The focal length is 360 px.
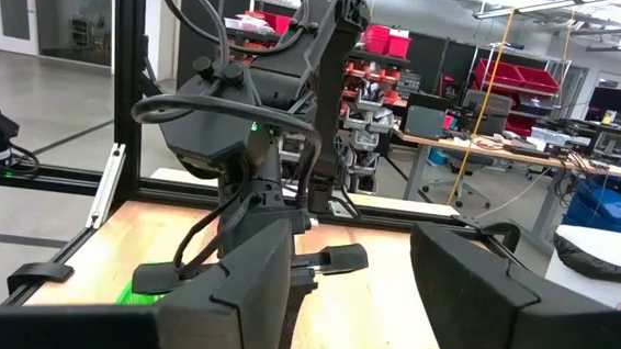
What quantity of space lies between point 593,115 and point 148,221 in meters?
5.725

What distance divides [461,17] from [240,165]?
552.5 centimetres

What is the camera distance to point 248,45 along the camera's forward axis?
8.098 ft

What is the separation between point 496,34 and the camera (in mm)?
4927

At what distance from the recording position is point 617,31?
451.6cm

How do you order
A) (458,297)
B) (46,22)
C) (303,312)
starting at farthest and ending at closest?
(46,22) → (303,312) → (458,297)

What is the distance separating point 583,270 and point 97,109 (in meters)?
4.560

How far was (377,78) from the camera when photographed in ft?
7.227

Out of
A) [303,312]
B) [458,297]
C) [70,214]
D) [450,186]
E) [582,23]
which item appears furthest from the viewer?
[582,23]

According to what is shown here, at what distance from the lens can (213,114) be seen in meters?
0.244

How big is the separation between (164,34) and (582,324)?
226.39 inches

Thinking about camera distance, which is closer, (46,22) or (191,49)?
(191,49)

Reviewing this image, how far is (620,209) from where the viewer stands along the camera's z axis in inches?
99.34

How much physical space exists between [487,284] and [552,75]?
5.909 meters

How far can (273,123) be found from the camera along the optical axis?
240 millimetres

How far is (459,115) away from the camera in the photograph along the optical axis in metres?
2.775

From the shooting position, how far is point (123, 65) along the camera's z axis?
22.91 inches

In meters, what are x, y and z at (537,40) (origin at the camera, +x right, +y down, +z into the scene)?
(3.161, -1.877, 4.868)

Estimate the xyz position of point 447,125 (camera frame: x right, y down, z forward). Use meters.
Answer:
(0.973, -0.349, 2.518)

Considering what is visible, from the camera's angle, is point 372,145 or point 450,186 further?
point 450,186

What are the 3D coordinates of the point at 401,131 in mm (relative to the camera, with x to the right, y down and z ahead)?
(574, -275, 2249)

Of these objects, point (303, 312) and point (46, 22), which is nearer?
point (303, 312)

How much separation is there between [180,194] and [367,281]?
38.5 cm
